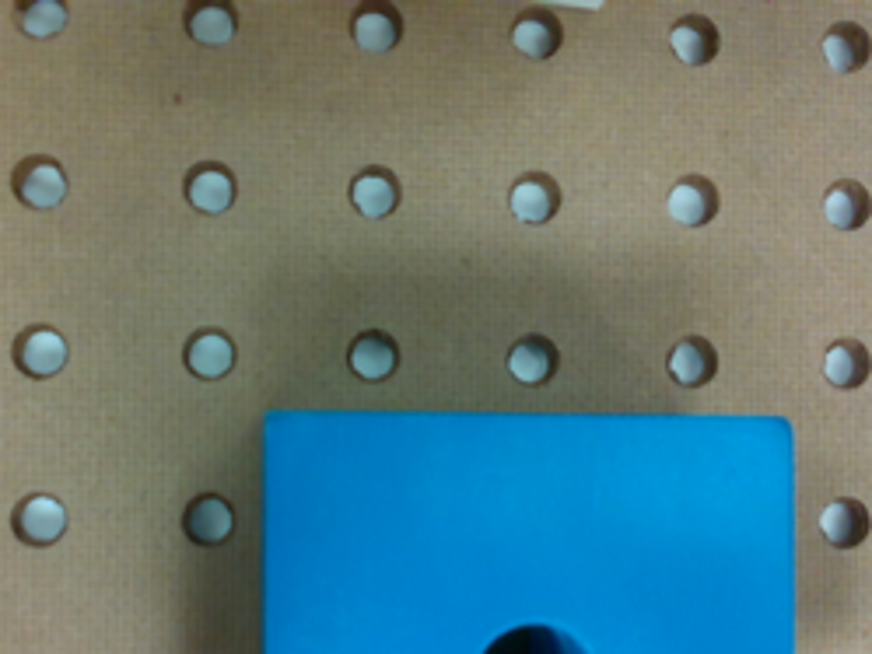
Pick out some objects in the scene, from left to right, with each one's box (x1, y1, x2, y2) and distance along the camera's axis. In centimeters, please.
1. white object: [21, 497, 67, 546], 16.5 cm
2. white object: [21, 164, 67, 210], 16.5 cm
3. white object: [21, 329, 70, 378], 16.5 cm
4. white object: [189, 171, 235, 213], 16.7 cm
5. white object: [189, 332, 235, 381], 16.7 cm
6. white object: [350, 175, 396, 220], 17.0 cm
7. white object: [354, 10, 399, 52], 17.0 cm
8. white object: [511, 182, 553, 224], 17.2 cm
9. white object: [511, 21, 557, 59], 17.2 cm

